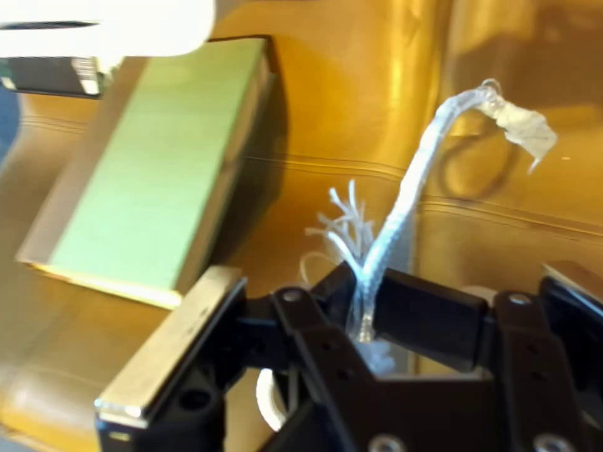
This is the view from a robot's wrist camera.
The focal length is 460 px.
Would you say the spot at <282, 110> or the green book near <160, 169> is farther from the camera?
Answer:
the spot at <282, 110>
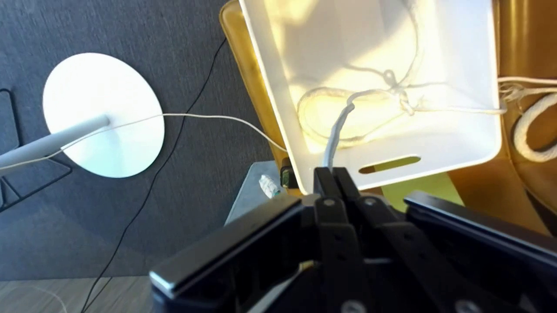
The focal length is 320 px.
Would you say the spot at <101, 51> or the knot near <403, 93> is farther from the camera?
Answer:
the spot at <101, 51>
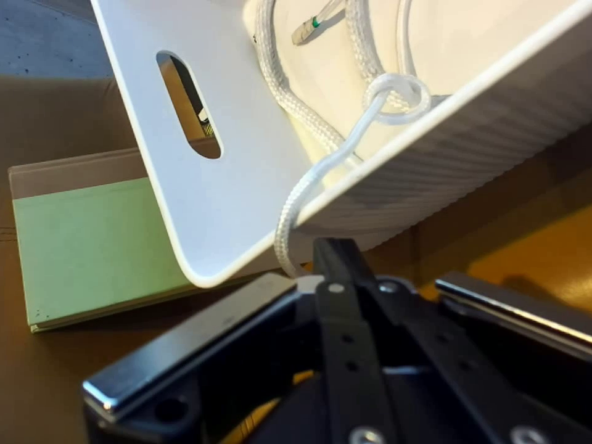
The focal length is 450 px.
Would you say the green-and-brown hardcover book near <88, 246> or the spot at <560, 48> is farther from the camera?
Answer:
the green-and-brown hardcover book near <88, 246>
